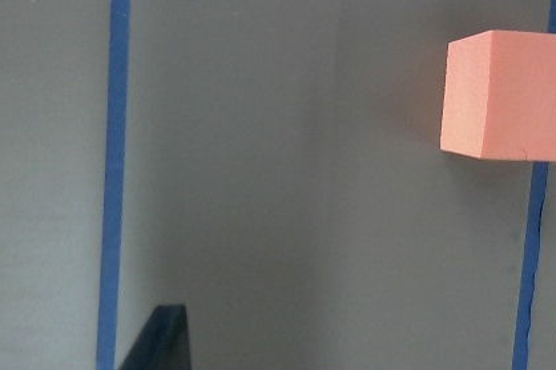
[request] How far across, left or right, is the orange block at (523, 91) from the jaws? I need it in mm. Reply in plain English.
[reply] Relative to the jaws, the side-to-side position of the orange block at (523, 91) is 71mm to the right.
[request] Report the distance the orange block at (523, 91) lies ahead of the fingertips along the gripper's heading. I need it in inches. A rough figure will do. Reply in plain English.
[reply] Looking down the gripper's axis, the fingertips are behind the orange block at (523, 91) by 5in.
